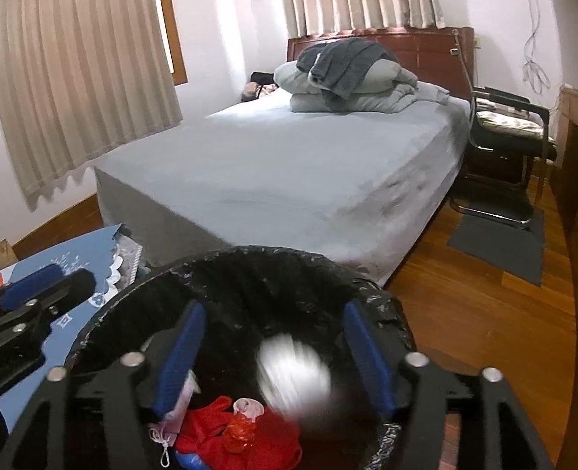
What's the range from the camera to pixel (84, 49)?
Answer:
Maybe 132 cm.
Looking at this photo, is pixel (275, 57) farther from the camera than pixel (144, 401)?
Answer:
Yes
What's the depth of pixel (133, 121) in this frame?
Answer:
187 cm or so.
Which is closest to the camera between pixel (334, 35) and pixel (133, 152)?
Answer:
Pixel (133, 152), by the look of it.
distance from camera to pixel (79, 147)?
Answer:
Around 161 cm.
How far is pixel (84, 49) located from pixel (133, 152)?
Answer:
That's roughly 121 cm.
